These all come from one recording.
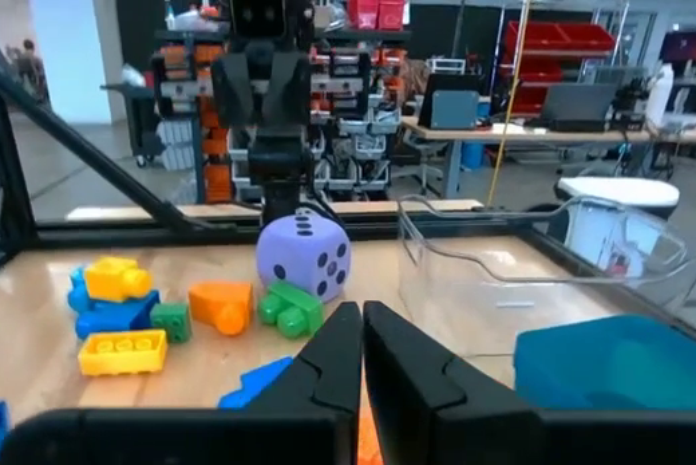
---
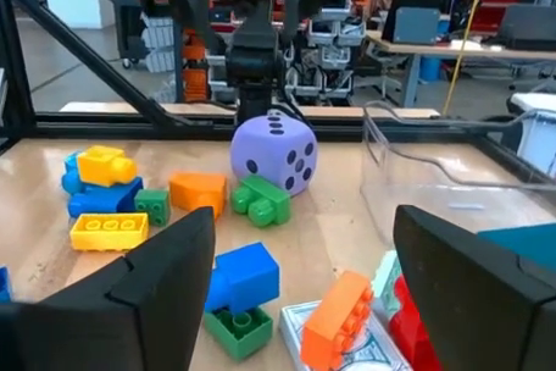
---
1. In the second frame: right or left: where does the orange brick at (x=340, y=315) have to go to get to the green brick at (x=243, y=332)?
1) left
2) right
1)
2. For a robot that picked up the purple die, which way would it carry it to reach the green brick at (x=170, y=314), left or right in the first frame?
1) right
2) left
2)
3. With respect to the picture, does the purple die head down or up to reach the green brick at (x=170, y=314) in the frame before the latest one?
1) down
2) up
1)
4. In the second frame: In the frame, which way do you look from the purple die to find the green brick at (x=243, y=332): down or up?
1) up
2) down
2)
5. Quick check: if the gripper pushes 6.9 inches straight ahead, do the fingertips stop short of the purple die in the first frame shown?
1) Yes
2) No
1)
